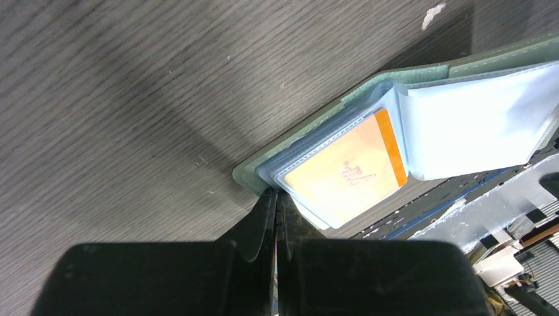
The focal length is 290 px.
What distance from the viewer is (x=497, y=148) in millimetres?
146

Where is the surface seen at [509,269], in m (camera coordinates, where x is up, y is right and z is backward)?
(-0.316, 0.656, -0.802)

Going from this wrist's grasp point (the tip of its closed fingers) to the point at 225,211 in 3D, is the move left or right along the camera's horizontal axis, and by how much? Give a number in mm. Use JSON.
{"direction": "left", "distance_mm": 25}

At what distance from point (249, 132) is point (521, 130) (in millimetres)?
128

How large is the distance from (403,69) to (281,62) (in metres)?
0.05

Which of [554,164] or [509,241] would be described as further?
[509,241]

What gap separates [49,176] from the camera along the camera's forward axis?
0.307 ft

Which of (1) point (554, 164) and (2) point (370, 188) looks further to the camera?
(1) point (554, 164)

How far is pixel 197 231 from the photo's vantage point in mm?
154

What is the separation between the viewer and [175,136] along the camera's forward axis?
0.10 metres

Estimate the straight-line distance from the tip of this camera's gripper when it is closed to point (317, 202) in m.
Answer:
0.03

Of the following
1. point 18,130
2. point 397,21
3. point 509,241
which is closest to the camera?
point 18,130

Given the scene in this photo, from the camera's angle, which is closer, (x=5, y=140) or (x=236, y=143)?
(x=5, y=140)

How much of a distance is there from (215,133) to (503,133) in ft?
0.44

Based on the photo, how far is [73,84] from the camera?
7.6 cm

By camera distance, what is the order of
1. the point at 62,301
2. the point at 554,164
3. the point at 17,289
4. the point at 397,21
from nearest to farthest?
the point at 62,301
the point at 397,21
the point at 17,289
the point at 554,164

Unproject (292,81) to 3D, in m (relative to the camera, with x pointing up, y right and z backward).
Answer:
(0.028, 0.005, -0.104)

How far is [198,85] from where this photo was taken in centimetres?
9.0

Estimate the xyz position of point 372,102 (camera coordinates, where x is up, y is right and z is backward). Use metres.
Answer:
(0.024, 0.039, -0.119)

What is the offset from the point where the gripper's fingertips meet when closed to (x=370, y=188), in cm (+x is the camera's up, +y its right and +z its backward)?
(0.1, 5.6, -1.7)

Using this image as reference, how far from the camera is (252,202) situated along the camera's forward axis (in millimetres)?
154

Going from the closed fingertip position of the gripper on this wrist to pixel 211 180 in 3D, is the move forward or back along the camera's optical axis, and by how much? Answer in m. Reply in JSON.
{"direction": "back", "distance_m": 0.022}

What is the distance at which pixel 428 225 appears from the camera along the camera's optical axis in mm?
340

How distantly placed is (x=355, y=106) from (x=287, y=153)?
0.04m

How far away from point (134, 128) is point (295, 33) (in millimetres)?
60

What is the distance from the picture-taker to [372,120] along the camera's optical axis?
0.12 m
